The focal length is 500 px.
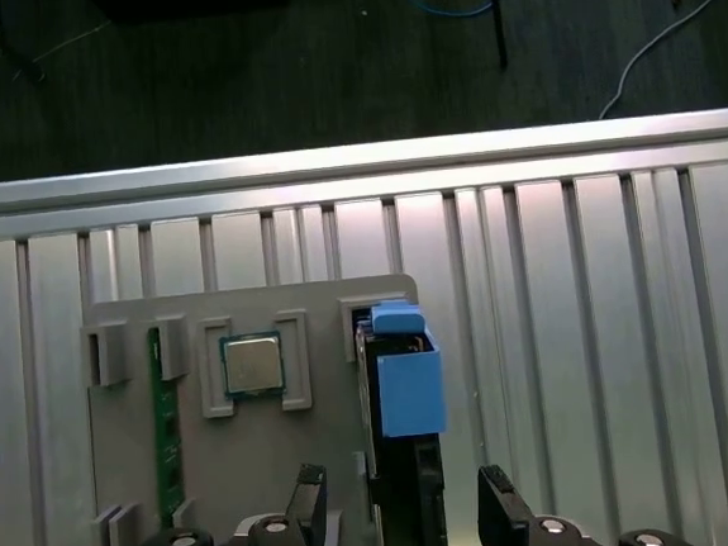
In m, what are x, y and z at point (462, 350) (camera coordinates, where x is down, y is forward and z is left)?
(0.049, 0.319, -0.063)

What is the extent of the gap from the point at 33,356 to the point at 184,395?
10.1 cm

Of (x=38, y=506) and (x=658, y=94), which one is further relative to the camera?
(x=658, y=94)

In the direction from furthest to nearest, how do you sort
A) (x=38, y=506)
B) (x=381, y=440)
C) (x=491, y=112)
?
(x=491, y=112) → (x=38, y=506) → (x=381, y=440)

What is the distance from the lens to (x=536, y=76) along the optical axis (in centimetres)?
115.7

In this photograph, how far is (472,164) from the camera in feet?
1.087

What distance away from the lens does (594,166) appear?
32.7cm

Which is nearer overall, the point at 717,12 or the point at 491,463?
the point at 491,463

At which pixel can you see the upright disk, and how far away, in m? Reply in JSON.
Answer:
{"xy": [408, 389], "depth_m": 0.161}

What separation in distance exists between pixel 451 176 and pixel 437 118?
2.856 ft

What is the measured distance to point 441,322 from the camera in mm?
320

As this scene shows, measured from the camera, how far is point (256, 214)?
323mm

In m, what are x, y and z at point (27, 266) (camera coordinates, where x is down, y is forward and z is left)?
(-0.004, 0.322, 0.217)

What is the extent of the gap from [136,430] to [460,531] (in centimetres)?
21.0

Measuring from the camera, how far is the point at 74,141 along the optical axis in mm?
1130

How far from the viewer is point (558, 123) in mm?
1145

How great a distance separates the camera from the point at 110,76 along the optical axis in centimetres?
113.8

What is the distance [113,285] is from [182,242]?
0.051 m
